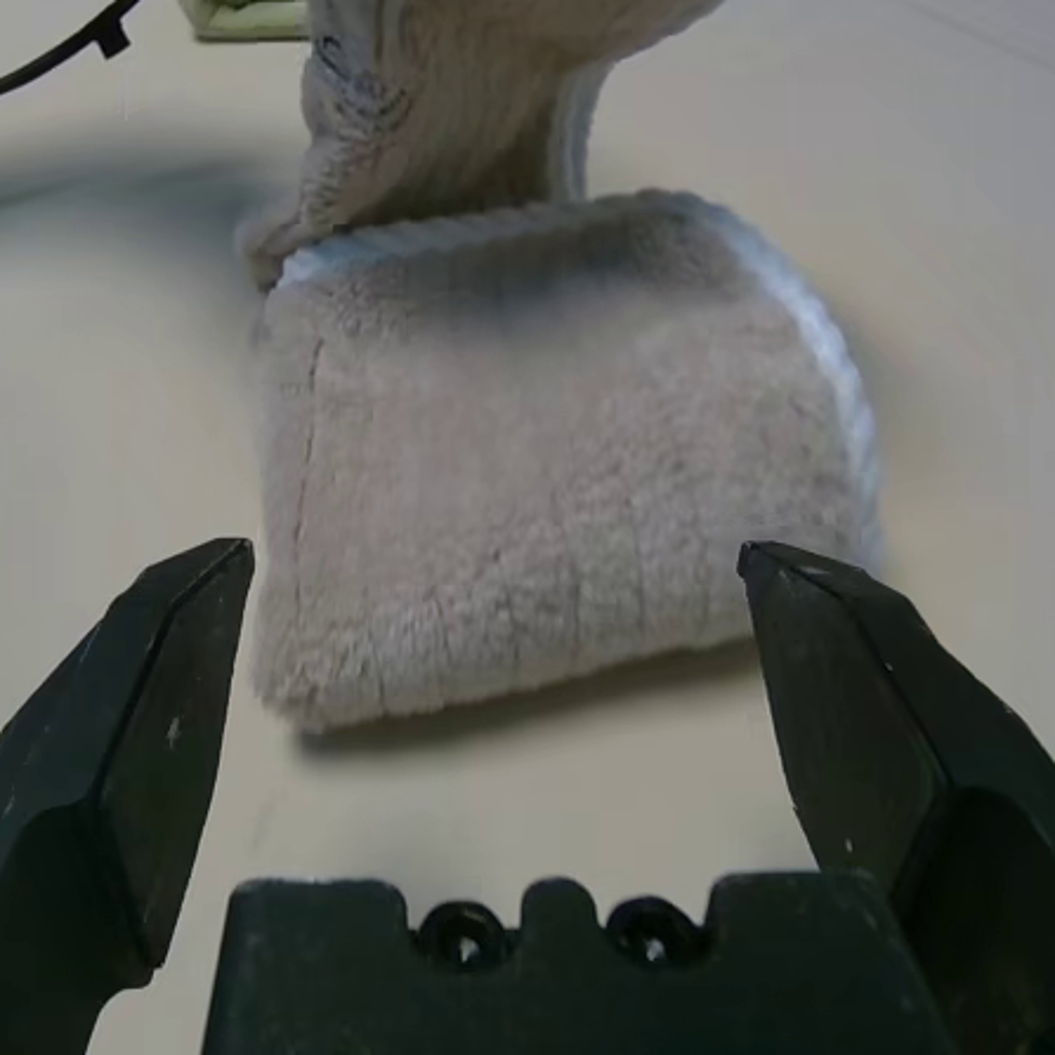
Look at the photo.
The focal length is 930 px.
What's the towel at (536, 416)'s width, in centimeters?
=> 13 cm
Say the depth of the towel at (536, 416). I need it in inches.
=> 8 in
